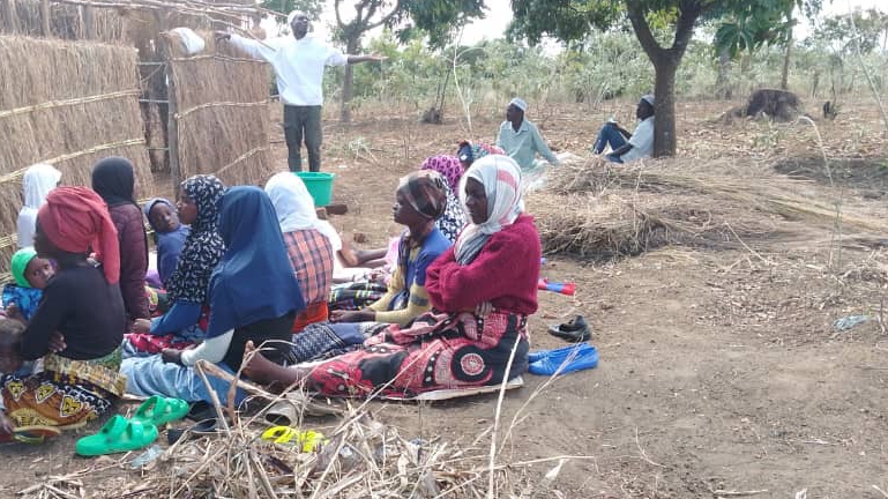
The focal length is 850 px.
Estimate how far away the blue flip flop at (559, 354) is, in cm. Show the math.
Edge pixels: (528, 354), (597, 355)
Actual size across the line of sight ≈ 34.6 cm
Size in pixels = sqrt((597 - 528)^2 + (355 - 354)^2) = 69 px
Depth = focal length * actual size / size in pixels = 850 * 34.6 / 69 = 426.2 cm
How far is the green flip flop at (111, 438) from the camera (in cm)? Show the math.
Edge pixels: (75, 443), (158, 433)
Actual size across the line of sight ≈ 34.3 cm
Size in pixels = sqrt((158 - 75)^2 + (443 - 433)^2) = 84 px
Depth = focal length * actual size / size in pixels = 850 * 34.3 / 84 = 347.1 cm
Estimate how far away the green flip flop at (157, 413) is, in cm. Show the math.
Edge pixels: (136, 407), (186, 415)
Actual size across the line of sight ≈ 22.4 cm
Size in pixels = sqrt((186 - 136)^2 + (415 - 407)^2) = 51 px
Depth = focal length * actual size / size in pixels = 850 * 22.4 / 51 = 373.3 cm
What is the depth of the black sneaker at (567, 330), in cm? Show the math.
Edge pixels: (547, 330), (591, 330)
Actual size across the line of sight ≈ 24.4 cm
Size in pixels = 591 - 547 = 44 px
Depth = focal length * actual size / size in pixels = 850 * 24.4 / 44 = 471.4 cm
